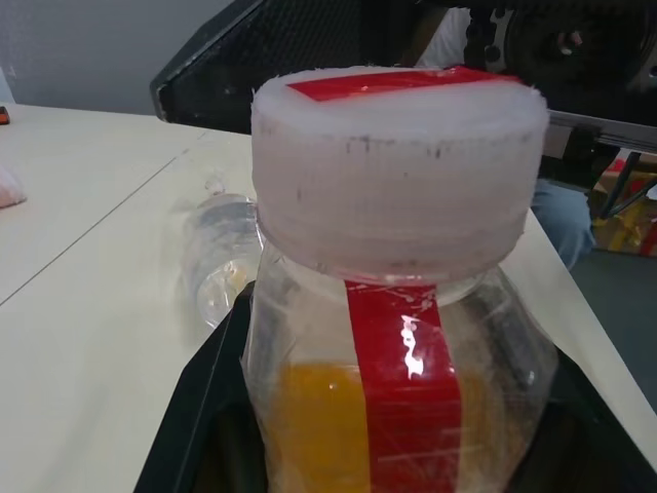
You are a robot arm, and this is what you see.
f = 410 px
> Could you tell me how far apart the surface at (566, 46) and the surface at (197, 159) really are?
0.455 metres
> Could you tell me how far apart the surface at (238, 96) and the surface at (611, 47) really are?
0.089 metres
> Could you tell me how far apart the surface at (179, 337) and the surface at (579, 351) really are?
0.256 metres
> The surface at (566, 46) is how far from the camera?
0.098 metres
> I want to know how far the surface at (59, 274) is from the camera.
0.297 metres
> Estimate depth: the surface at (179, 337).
0.246 metres
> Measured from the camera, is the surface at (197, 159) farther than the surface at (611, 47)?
yes
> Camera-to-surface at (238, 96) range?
0.081 metres
